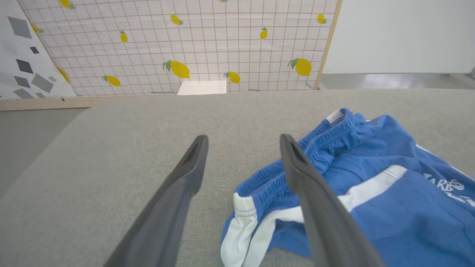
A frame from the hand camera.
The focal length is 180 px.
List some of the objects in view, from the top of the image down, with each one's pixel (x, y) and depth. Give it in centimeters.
- lemon print curtain: [144, 47]; 79.3 cm
- blue shorts: [415, 208]; 15.5 cm

